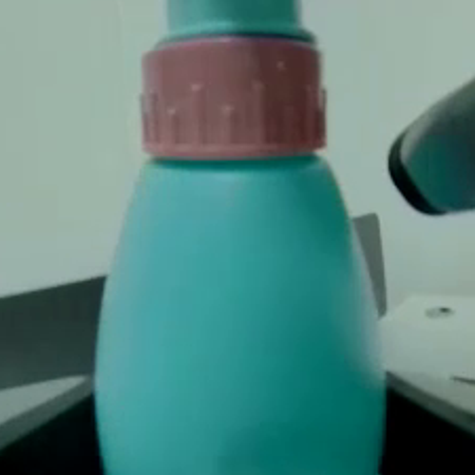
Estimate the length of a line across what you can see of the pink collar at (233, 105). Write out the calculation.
Physical size ≈ 2.6 cm
Edge pixels: (233, 34), (233, 159)
Apparent size = 159 − 34 = 125 px
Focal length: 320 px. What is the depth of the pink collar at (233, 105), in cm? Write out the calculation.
Depth = focal length × physical size / apparent size = 320 × 2.6 / 125 = 6.7 cm
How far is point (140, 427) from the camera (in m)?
0.07
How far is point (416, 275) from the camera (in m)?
0.80
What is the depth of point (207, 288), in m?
0.06
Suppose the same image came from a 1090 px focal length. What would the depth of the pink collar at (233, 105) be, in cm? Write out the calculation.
Depth = focal length × physical size / apparent size = 1090 × 2.6 / 125 = 22.7 cm
